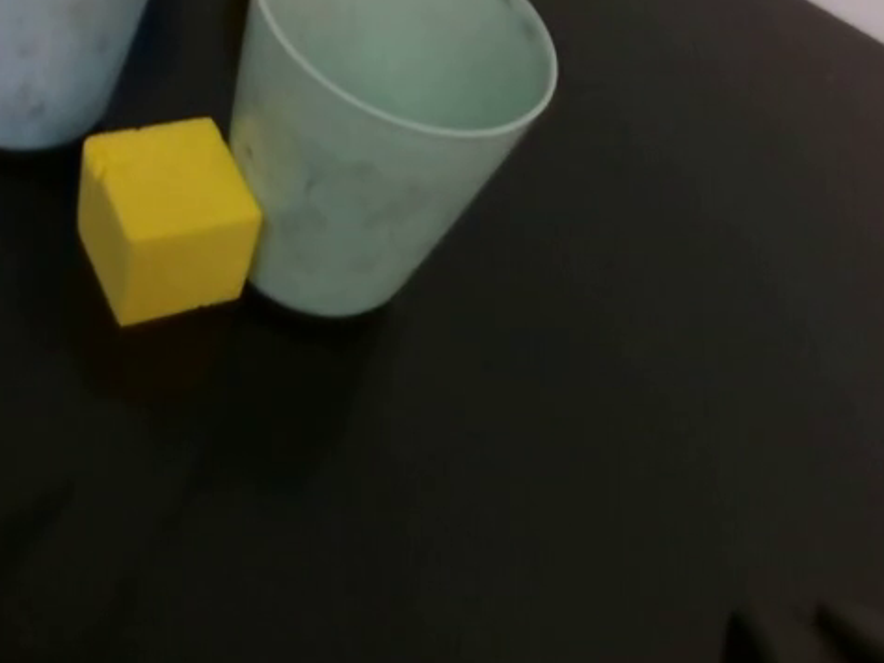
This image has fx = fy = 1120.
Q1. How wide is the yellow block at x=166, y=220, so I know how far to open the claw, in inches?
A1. ~2.0 in

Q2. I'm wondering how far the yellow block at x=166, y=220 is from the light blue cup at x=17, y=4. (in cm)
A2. ~6.6 cm

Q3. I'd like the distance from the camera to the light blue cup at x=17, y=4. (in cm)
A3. ~28.8 cm

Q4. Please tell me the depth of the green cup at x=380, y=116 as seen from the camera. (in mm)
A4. ~260 mm

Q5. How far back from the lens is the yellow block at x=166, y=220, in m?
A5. ~0.291 m

